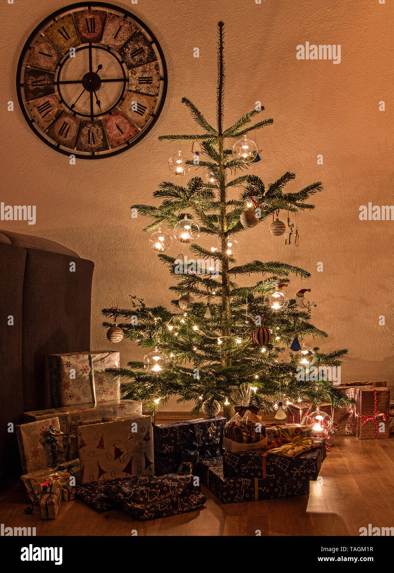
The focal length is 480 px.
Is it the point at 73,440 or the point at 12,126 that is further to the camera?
the point at 12,126

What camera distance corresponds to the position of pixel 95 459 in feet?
7.43

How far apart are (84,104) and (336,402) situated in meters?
2.70

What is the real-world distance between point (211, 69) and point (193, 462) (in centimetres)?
268

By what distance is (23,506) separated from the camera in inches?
81.4

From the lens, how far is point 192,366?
348 cm

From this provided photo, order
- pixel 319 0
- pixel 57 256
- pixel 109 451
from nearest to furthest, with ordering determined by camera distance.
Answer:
pixel 109 451 < pixel 57 256 < pixel 319 0

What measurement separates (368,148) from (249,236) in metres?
1.07

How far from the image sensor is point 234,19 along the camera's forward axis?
3.42 m

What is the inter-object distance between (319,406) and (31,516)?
179cm

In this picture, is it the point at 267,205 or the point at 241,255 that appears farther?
the point at 241,255

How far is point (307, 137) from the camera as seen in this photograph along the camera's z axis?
3.46 meters

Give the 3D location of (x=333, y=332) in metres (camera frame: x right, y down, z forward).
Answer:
(1.00, 0.34, 3.50)

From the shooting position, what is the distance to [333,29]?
3.40m

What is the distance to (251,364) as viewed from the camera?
2.52 m

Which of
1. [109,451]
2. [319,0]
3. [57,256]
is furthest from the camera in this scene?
[319,0]

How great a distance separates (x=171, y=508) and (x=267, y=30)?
10.4 ft

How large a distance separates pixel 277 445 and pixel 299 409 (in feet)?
2.76

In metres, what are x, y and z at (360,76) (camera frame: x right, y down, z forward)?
(1.18, -1.51, 3.42)

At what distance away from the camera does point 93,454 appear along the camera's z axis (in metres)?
2.26

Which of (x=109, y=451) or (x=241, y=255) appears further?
(x=241, y=255)

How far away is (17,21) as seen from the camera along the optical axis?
11.3 ft

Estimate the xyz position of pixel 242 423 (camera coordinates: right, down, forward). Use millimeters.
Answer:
(213, 641, 2227)
